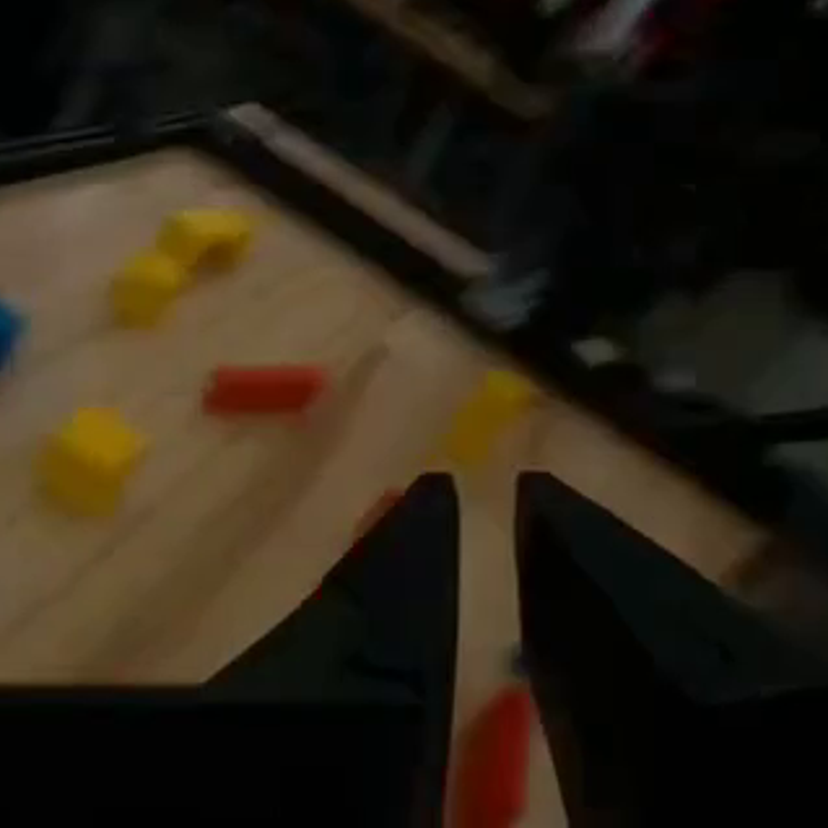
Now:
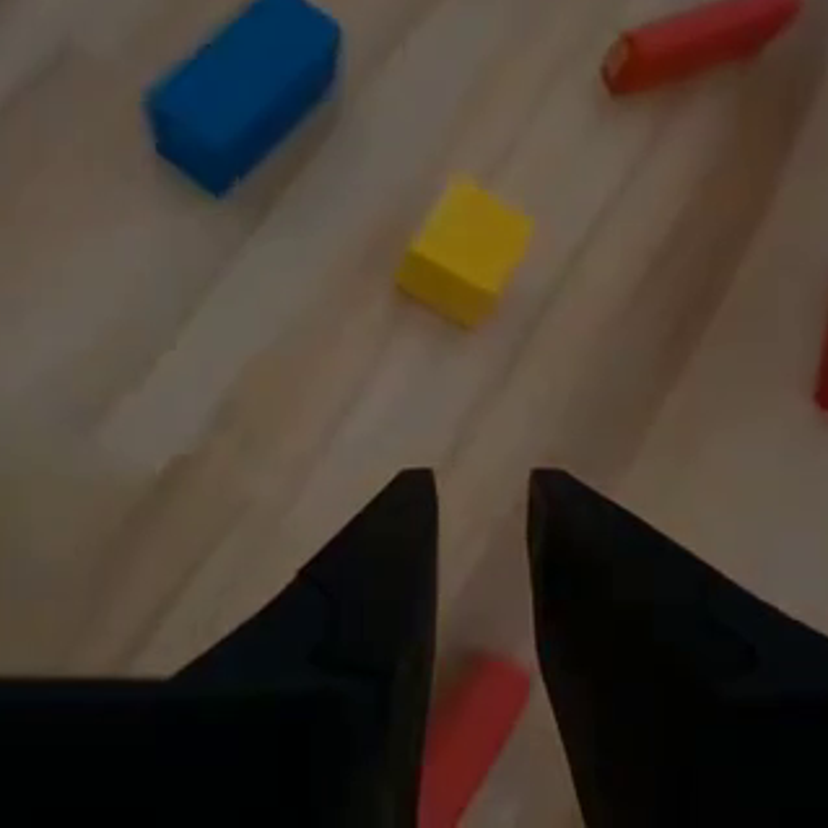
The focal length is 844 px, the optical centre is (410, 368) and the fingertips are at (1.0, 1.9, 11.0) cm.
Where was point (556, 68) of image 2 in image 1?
[166, 393]
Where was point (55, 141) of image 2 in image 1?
out of view
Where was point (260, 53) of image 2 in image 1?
out of view
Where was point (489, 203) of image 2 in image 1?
[117, 418]
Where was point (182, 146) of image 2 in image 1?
out of view
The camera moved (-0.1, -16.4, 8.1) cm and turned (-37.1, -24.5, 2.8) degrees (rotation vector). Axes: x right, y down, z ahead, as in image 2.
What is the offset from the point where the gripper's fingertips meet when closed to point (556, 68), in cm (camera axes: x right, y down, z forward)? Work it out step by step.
Same point in image 1: (166, 393)
Lens distortion: small
Without the rotation = (166, 393) rotated by (37.1, 24.5, -2.8) degrees = (522, -226)
Shift in y = -226 - 68 = -294 px
Pixels from centre = -226 - 368 = -594 px
Depth = (focal length * move down - pixels from centre * move ahead) / shift = (844 * (-16.4) - (-594) * 8.1) / (-294) = (-13841.6 - (-4811.4)) / (-294) = -9030.2 / (-294) = 30.7 cm
Right of the camera = (x - centre x) * depth / focal length = (556 - 410) * 30.7 / 844 = 5.3 cm
Down from the camera = (y - centre y) * depth / focal length = (68 - 368) * 30.7 / 844 = -10.9 cm
Offset = (right, down, depth) - fingertips = (5.3, -10.9, 30.7) - (1.0, 1.9, 11.0) = (4.3, -12.8, 19.7) cm
Is that point where the fingertips would close? no
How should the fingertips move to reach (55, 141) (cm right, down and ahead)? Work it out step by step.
Same point in image 1: out of view, so can't triangulate
Depth by eye ~ 26.7 cm
Right of the camera = (x - centre x) * depth / focal length = (55 - 410) * 26.7 / 844 = -11.2 cm
Down from the camera = (y - centre y) * depth / focal length = (141 - 368) * 26.7 / 844 = -7.2 cm
Offset = (right, down, depth) - fingertips = (-11.2, -7.2, 26.7) - (1.0, 1.9, 11.0) = (-12.2, -9.1, 15.7) cm
Is that point where the fingertips would close? no
